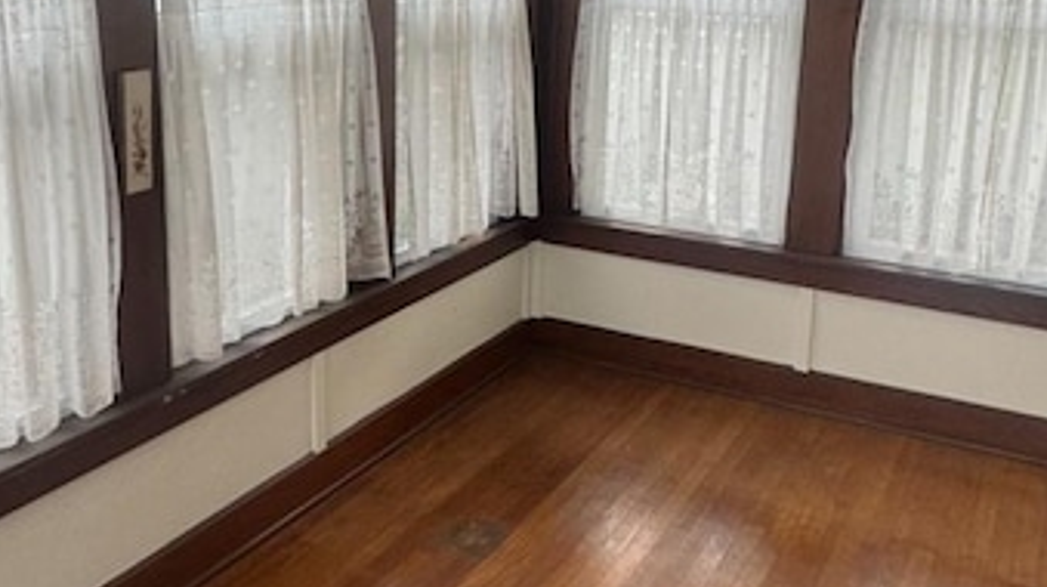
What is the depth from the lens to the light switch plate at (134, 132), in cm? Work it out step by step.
Opposite edges: (135, 70), (138, 196)
Physical span across the line of sight ≈ 27.0 cm
Apparent span = √((138 - 135)² + (196 - 70)²) = 126 px
Focal length ≈ 1000 px
Depth = focal length × physical span / apparent span = 1000 × 27.0 / 126 = 214.3 cm
